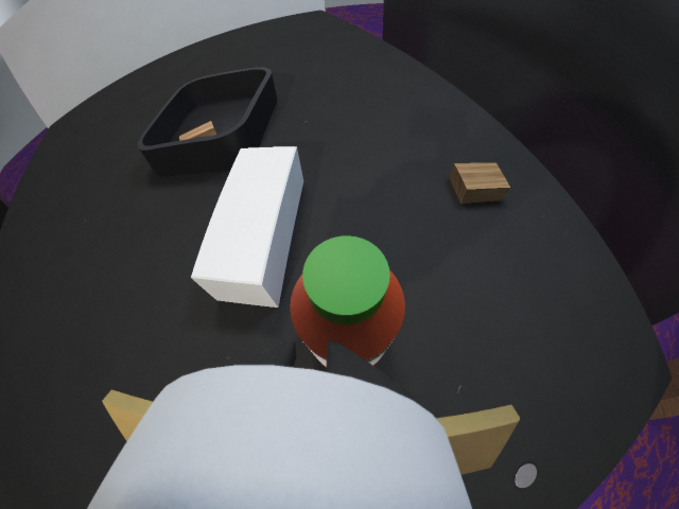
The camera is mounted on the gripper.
camera range to the tray at (218, 107) (metres) ... 0.339
the coin at (525, 475)/the bottle at (347, 299) closer to camera ... bottle
depth reading for the block at (251, 228) (metres) ... 0.183
sensor-to-spot at pixel (77, 318) distance (metres) ... 0.198
farther from lens, the spot at pixel (146, 175) or the spot at pixel (500, 363) ... spot at pixel (146, 175)
depth at the spot at pixel (484, 93) (metres) ... 0.528
